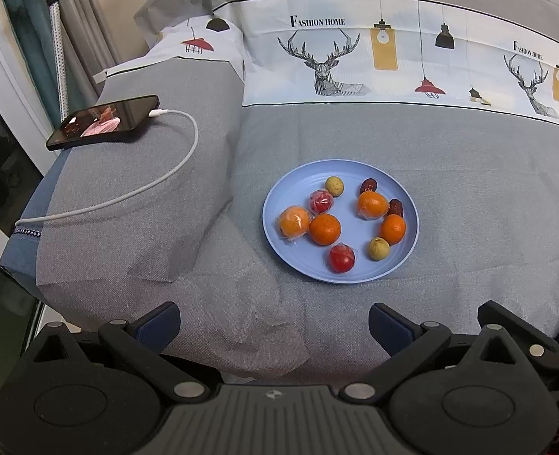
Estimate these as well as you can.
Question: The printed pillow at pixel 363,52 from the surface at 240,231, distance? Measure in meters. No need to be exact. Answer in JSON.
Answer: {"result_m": 0.53}

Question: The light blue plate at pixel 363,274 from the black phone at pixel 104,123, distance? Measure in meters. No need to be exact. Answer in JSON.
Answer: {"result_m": 0.36}

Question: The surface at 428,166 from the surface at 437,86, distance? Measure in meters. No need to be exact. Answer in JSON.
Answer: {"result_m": 0.31}

